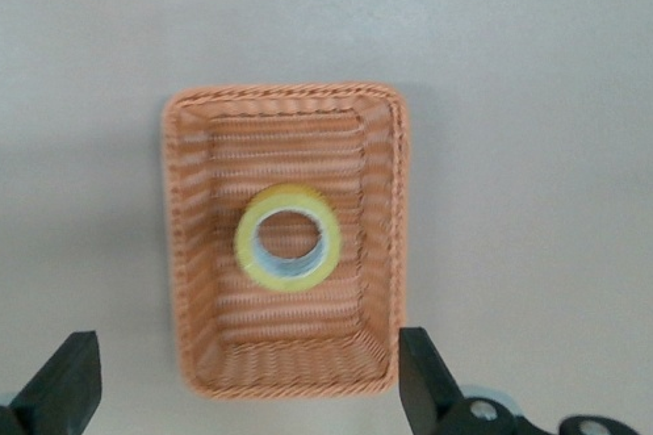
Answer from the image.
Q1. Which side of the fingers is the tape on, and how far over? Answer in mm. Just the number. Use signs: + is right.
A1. 13

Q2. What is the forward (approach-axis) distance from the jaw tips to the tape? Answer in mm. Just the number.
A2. 390

